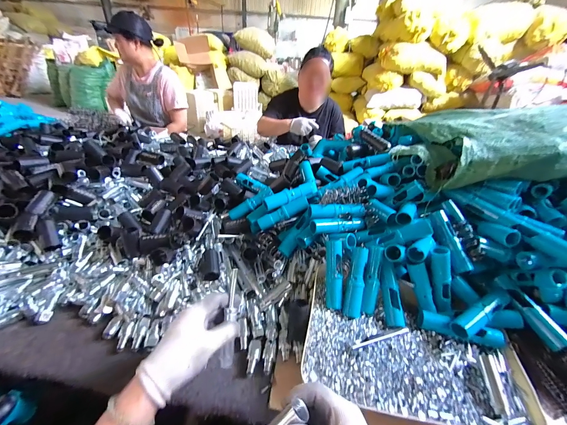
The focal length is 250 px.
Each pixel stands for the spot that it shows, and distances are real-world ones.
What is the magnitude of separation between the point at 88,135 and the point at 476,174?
131.8cm

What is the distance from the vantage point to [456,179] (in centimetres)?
49.4

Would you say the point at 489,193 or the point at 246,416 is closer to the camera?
the point at 246,416

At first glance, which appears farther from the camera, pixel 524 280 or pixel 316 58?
pixel 316 58

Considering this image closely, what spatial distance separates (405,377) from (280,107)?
56.36 inches

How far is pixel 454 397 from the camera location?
0.347 metres

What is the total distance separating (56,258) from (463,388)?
0.790 metres

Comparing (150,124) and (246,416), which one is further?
(150,124)

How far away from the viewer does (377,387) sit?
343 millimetres

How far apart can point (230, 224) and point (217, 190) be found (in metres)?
0.145

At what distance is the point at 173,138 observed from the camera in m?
0.978

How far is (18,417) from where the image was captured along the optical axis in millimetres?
412

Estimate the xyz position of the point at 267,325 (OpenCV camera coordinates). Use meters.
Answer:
(-0.028, 0.208, 0.450)

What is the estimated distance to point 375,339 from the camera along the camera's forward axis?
0.395m

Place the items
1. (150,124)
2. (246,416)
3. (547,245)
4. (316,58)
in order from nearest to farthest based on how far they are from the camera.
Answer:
(246,416) < (547,245) < (316,58) < (150,124)

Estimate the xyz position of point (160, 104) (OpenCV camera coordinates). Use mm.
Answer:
(-751, -660, 1502)

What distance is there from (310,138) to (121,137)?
34.78 inches

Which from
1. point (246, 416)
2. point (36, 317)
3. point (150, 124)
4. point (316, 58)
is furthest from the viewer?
point (150, 124)

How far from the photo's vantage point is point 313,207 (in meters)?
0.504

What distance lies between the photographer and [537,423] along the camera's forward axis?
1.054 feet

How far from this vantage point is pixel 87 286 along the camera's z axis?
48.5 centimetres

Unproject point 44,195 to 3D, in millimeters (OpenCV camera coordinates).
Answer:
(-558, -40, 573)

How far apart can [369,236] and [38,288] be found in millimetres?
654
